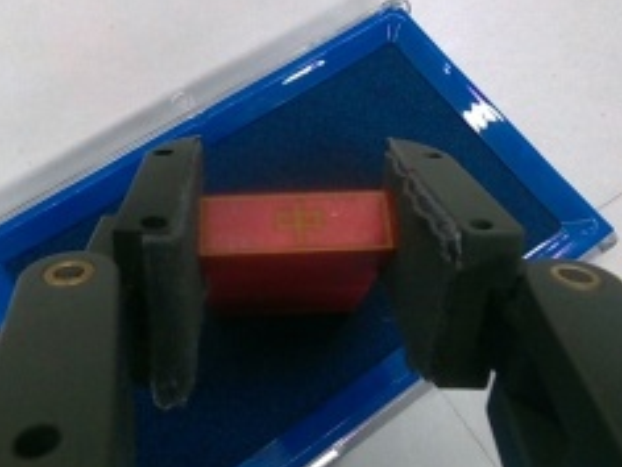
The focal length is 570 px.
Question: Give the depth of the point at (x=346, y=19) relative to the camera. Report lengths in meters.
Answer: about 0.182 meters

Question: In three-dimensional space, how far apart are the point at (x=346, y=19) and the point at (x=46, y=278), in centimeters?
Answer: about 13.9 centimeters

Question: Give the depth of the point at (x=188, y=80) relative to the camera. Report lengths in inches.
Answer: about 6.6 inches

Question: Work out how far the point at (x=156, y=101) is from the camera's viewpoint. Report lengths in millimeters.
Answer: about 163 millimeters

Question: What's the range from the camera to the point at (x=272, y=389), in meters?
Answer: about 0.123 meters

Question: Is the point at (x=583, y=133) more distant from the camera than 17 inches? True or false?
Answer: false

